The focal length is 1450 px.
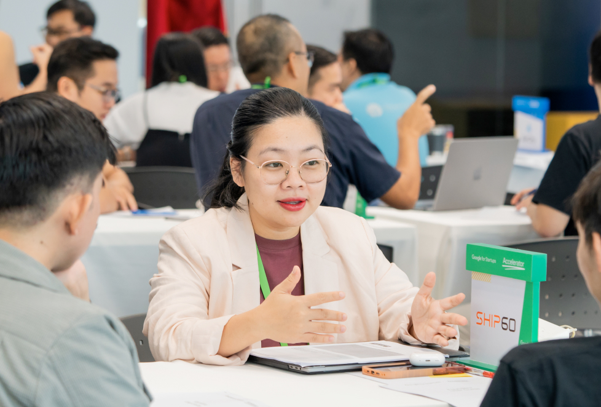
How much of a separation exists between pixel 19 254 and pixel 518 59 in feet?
46.5

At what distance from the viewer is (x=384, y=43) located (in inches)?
374

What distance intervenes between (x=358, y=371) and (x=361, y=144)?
272 centimetres

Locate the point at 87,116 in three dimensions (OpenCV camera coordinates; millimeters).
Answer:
(-327, -134, 2229)

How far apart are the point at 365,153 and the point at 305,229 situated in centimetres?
187

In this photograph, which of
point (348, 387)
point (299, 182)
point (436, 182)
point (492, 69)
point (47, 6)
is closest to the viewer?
point (348, 387)

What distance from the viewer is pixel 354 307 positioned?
148 inches

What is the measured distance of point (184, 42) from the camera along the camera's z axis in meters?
8.59

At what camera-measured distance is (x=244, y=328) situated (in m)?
3.04

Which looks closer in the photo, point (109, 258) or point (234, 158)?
point (234, 158)

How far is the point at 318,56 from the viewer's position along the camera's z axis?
25.2 feet

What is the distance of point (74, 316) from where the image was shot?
1.90 m

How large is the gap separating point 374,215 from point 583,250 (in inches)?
189

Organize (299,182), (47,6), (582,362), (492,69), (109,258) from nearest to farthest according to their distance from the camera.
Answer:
(582,362) → (299,182) → (109,258) → (47,6) → (492,69)

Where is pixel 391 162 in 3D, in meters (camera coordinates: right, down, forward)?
(0.57, -0.26, 9.19)

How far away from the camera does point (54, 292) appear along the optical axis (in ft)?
6.58

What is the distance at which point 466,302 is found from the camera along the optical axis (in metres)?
5.68

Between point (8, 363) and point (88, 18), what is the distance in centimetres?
875

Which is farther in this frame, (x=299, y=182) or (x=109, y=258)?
(x=109, y=258)

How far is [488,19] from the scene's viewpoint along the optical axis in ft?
51.5

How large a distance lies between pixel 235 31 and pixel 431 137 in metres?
2.80

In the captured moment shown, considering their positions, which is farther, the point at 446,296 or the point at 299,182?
the point at 446,296

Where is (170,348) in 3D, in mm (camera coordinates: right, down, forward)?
(-284, 317, 3177)
